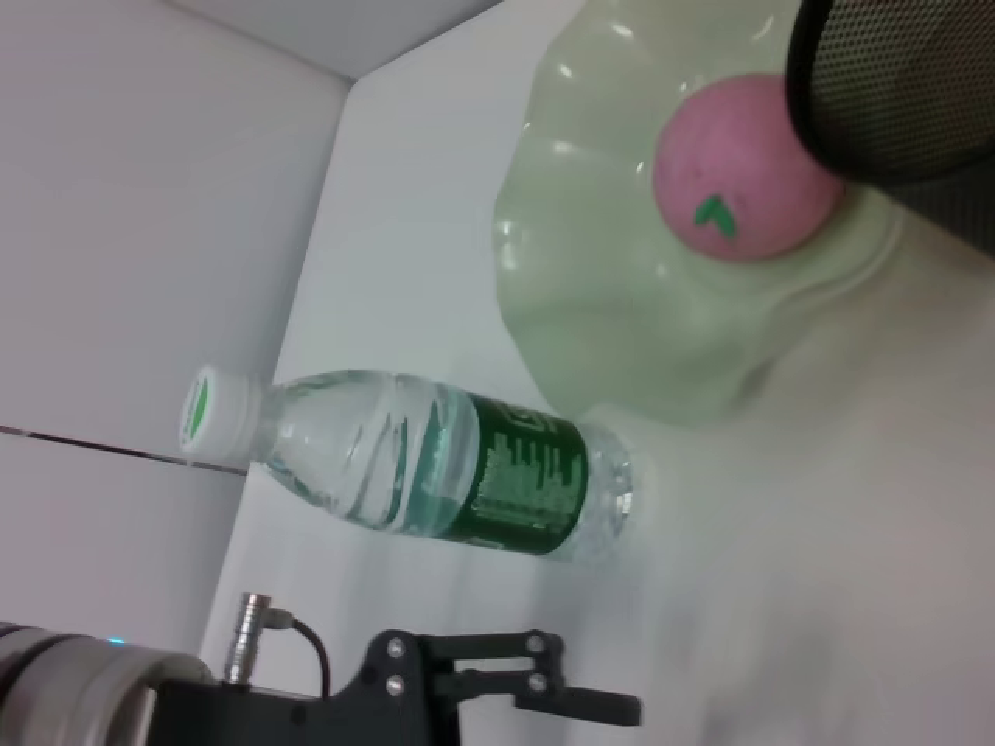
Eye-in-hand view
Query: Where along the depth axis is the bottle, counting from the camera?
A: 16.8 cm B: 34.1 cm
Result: B: 34.1 cm
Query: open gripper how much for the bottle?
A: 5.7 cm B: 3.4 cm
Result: A: 5.7 cm
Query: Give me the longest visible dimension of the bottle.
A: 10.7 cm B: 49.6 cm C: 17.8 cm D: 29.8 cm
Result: C: 17.8 cm
